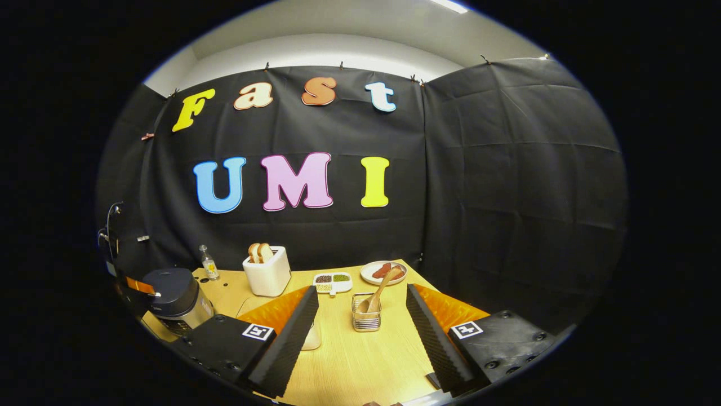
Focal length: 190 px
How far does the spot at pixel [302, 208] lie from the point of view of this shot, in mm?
877 mm.
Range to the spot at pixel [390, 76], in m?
1.052 m.
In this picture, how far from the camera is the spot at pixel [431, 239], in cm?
108.7 cm.
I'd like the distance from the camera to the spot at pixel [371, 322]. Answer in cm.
37.6 cm.
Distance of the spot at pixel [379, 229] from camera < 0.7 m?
No.
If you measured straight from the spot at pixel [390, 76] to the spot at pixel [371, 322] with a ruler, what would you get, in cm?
166.0 cm.
